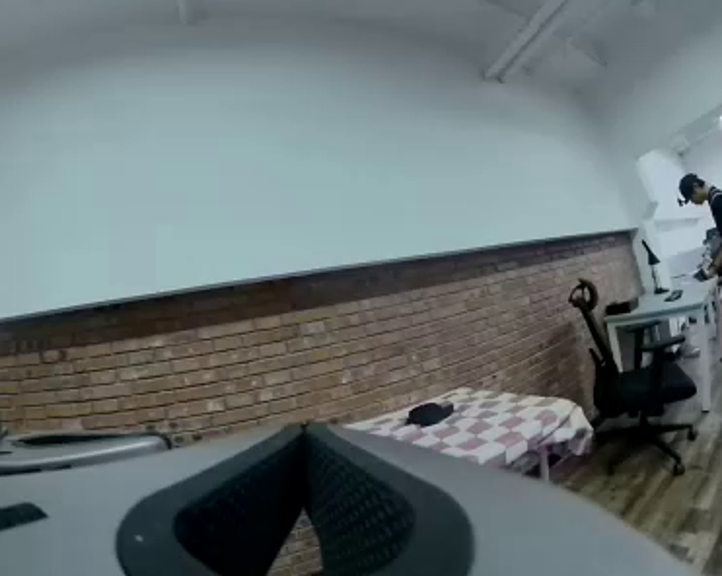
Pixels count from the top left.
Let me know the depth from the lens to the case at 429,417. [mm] 1058mm
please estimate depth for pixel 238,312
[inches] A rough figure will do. 45in
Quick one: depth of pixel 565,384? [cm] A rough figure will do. 176cm
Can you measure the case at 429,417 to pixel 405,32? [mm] 2444mm
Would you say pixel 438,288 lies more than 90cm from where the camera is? Yes
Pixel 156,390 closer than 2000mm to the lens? Yes
